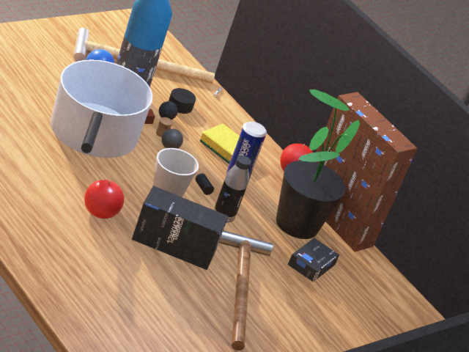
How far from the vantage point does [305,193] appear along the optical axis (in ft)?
9.979

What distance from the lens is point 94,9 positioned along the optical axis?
4873 millimetres

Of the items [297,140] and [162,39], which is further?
[297,140]

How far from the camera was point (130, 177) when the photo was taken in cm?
311.8

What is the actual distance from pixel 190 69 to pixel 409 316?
0.842m

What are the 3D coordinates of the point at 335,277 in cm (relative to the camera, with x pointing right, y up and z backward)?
(20.7, -20.9, -305.0)

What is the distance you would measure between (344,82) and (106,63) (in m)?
0.687

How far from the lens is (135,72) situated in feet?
10.732

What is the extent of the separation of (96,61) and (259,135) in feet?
1.303

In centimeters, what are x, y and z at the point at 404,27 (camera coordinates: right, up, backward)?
(62.1, 54.1, -540.5)

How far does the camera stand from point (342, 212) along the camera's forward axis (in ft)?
10.323

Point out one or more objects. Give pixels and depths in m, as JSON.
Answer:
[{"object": "hammer", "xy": [161, 65], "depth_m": 3.465}, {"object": "cap", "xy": [182, 100], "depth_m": 3.357}]

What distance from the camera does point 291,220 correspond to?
3.092 m

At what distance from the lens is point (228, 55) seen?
3986mm

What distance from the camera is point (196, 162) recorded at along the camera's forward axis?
3072 millimetres

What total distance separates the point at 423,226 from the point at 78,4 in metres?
1.800

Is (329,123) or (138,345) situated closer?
(138,345)

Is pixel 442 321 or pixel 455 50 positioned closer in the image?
pixel 442 321
